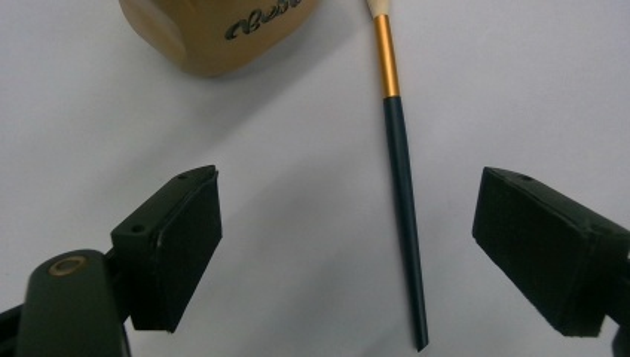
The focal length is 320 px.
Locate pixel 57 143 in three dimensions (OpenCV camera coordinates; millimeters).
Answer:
(-113, -15, 141)

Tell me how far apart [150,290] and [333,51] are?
118mm

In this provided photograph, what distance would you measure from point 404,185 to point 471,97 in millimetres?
50

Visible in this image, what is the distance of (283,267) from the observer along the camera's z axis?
14.1 cm

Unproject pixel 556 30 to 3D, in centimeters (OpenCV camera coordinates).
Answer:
(10.9, -6.6, 14.4)

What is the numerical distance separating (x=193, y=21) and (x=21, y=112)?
0.103 metres

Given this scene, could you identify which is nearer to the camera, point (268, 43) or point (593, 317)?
point (593, 317)

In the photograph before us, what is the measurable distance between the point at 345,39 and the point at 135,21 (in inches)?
3.26

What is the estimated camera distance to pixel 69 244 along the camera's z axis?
0.140 m

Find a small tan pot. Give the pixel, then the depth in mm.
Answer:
[216, 34], 107 mm

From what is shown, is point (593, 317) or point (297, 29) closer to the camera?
point (593, 317)

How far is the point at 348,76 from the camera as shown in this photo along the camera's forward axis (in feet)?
0.468

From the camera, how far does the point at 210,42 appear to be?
0.361 ft

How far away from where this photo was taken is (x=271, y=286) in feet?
0.461

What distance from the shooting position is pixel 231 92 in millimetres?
142

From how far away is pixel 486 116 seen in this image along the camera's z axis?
5.62 inches

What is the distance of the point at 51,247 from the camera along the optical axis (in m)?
0.140
